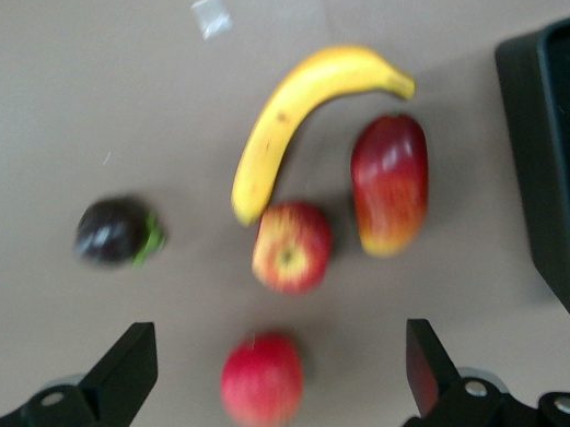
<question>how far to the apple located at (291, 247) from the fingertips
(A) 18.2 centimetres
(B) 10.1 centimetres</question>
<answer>A</answer>
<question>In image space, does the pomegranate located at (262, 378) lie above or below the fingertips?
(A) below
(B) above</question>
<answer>A</answer>
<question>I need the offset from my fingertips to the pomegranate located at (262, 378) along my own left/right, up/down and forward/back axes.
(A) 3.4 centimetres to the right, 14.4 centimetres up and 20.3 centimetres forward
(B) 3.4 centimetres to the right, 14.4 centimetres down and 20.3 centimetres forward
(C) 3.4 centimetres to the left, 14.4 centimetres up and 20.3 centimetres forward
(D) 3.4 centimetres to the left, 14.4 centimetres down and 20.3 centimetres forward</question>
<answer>D</answer>
